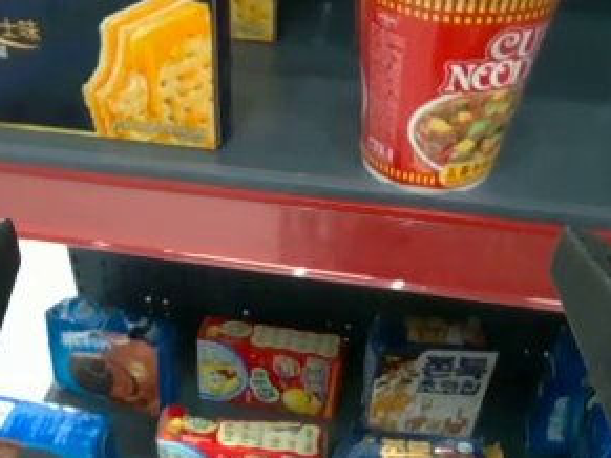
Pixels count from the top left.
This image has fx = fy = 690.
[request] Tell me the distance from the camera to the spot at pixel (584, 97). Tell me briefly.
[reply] Approximately 40.7 cm.
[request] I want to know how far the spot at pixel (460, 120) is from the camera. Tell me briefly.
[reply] Roughly 29.4 cm.
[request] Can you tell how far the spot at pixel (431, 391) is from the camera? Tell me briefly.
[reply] Close to 61.4 cm.
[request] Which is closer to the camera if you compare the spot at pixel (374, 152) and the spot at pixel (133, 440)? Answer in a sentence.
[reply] That's the spot at pixel (374, 152).
